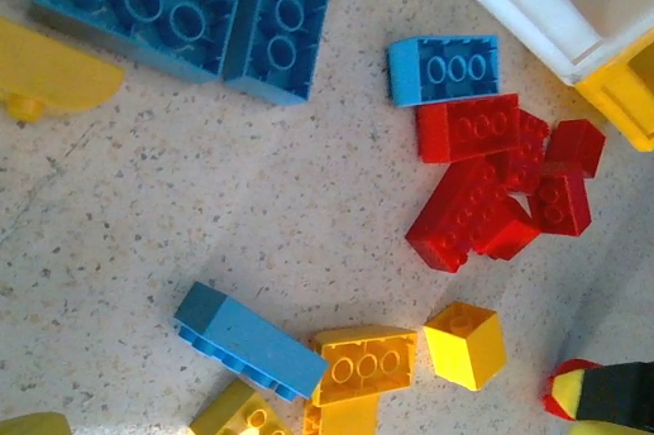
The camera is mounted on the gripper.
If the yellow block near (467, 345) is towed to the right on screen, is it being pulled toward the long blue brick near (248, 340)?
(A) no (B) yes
A
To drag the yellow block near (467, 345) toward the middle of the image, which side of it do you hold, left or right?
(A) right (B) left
B
